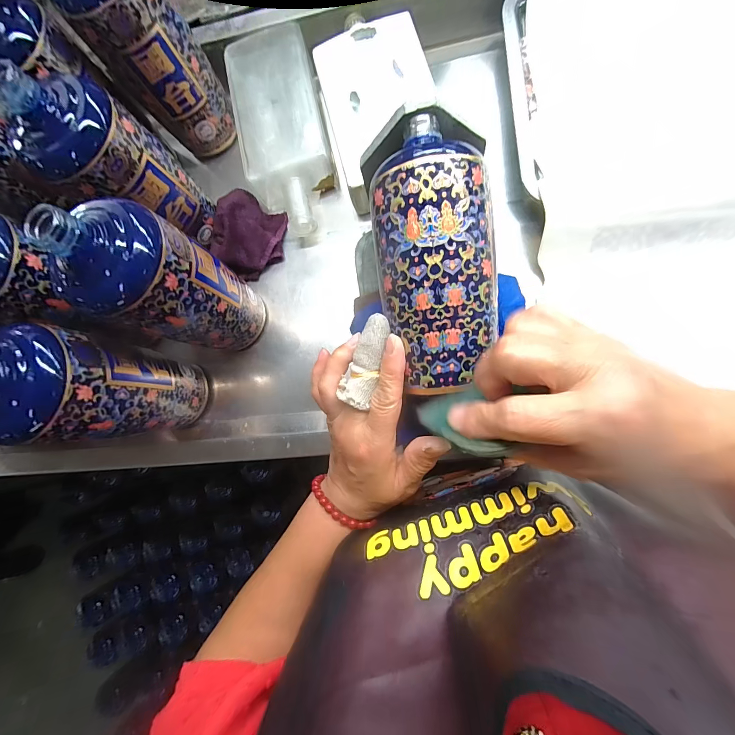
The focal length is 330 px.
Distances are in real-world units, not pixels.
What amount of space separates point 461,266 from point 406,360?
2.79 inches

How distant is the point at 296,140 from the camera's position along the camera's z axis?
1.100ft

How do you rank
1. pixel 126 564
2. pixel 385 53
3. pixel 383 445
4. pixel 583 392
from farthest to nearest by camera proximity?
pixel 126 564, pixel 385 53, pixel 383 445, pixel 583 392

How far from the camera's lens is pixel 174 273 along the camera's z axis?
0.227 m

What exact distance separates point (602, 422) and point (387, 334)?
13.4 cm

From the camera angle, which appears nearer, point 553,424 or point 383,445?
point 553,424

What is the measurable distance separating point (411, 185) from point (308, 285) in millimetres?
186

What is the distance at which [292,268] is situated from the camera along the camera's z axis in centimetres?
36.7

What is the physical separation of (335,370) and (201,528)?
31.75 inches

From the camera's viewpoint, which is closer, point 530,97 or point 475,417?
point 475,417

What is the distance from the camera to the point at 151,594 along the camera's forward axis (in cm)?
80.1

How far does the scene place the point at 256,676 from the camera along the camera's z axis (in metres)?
0.226

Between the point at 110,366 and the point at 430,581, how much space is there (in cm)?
26.5

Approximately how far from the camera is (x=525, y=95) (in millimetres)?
325

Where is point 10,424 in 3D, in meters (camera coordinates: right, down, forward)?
(-0.235, 0.038, 0.218)

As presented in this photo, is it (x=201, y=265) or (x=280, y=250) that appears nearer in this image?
(x=201, y=265)

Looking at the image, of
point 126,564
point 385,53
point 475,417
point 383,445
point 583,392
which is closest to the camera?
point 583,392

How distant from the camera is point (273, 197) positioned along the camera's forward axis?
383mm

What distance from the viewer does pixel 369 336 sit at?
0.765 feet

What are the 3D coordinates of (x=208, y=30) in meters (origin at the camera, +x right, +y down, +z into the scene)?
(-0.182, -0.384, 0.378)

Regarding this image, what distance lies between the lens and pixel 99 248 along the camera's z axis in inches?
8.05

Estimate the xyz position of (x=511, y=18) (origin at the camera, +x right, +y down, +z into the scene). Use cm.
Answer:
(14.7, -35.5, 33.7)

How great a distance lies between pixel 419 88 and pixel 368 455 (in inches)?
13.66
